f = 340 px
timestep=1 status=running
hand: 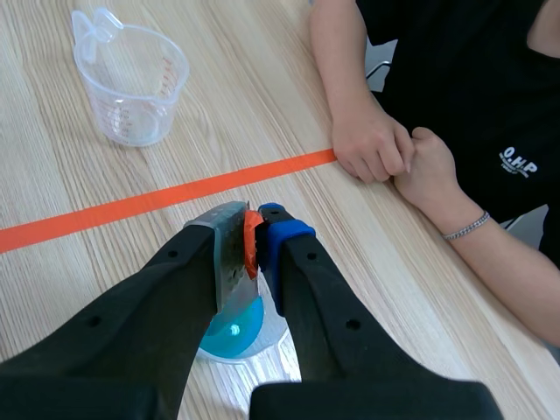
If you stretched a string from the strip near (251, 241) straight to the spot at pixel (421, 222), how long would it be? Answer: 16.2in
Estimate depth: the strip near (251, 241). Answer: 4.8in
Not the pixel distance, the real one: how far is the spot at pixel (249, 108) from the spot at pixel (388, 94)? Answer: 11.6in
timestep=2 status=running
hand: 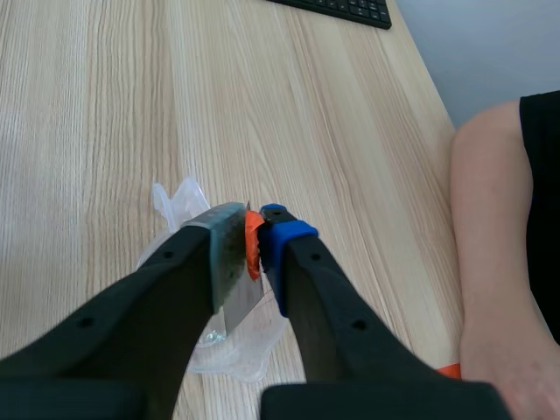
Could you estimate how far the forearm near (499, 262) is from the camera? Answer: 13.6in
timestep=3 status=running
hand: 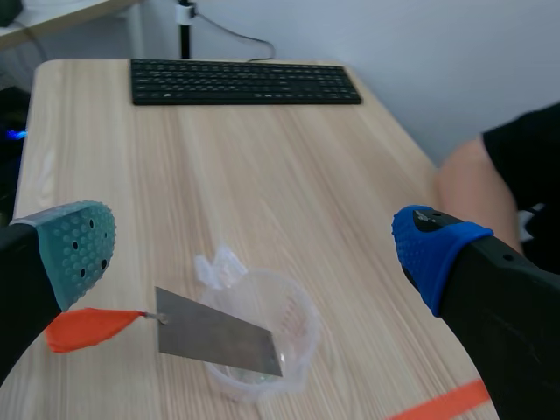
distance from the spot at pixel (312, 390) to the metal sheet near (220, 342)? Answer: 4.5in
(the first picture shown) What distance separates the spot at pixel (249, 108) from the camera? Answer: 17.7in
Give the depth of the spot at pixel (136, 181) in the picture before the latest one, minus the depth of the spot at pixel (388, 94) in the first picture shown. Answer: -12.4in
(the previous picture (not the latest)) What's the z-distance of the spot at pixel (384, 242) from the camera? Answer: 14.3in
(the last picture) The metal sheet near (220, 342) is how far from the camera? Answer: 9.9in
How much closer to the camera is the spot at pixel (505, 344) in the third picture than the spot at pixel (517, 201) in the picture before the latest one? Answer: 11.9in
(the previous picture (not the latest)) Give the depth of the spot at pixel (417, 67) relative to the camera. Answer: 20.8in
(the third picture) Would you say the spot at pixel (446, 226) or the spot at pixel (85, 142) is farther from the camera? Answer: the spot at pixel (85, 142)
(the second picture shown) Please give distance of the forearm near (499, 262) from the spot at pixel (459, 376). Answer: 4.7in
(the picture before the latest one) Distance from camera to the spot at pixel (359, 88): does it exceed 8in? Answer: yes
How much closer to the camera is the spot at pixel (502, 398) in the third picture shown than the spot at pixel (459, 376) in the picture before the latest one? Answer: 10.0in
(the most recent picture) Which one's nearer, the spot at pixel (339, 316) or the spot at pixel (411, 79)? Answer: the spot at pixel (339, 316)
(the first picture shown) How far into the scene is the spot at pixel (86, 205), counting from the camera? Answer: 12.3in
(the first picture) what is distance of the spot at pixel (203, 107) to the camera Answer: 16.5in
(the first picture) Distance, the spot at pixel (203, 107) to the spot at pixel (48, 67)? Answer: 6.5in
